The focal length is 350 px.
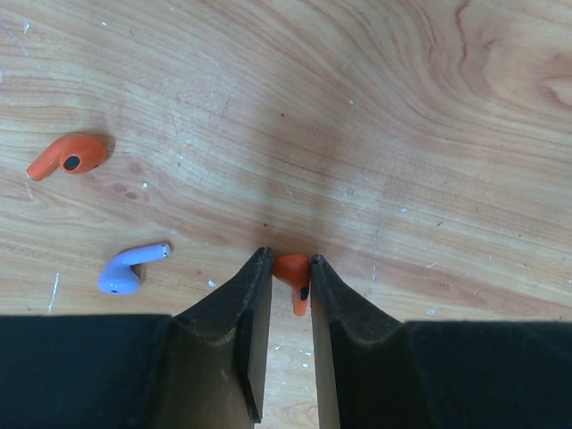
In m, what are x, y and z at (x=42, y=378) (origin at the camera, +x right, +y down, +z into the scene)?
(-0.022, 0.014, 0.031)

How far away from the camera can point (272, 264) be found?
5.62 inches

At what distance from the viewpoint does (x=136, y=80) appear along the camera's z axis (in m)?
0.123

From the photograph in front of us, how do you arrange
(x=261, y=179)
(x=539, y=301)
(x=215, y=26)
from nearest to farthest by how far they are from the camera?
(x=215, y=26), (x=261, y=179), (x=539, y=301)

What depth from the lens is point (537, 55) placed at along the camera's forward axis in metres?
0.123

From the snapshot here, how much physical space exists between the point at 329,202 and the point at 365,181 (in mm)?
16

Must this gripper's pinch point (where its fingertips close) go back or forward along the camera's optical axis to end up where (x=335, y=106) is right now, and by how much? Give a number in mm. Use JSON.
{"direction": "back", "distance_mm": 21}

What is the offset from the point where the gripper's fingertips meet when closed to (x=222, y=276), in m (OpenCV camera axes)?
(-0.030, 0.008, 0.005)

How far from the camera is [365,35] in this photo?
0.119m

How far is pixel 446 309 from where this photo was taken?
0.543 ft

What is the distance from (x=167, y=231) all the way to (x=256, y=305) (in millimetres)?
68

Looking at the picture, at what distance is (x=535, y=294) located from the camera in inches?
6.44

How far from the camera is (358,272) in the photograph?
156mm

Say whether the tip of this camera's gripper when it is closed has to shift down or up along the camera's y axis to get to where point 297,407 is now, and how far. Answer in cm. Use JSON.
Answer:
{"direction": "down", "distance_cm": 8.5}

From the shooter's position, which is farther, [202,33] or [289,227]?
[289,227]

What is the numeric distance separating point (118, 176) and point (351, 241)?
0.098m

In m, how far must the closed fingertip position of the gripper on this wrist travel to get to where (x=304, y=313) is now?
0.029

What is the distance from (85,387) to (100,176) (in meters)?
0.124

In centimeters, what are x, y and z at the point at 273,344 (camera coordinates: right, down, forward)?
(-0.9, 6.2, 17.1)

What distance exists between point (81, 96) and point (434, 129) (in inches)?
5.15

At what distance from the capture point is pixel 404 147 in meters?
0.135

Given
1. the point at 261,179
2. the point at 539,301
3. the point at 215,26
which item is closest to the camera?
the point at 215,26

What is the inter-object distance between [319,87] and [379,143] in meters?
0.031

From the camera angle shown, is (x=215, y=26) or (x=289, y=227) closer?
(x=215, y=26)

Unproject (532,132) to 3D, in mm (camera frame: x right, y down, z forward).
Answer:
(93, -33, 134)

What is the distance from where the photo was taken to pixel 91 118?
0.127 m

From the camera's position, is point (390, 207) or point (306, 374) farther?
point (306, 374)
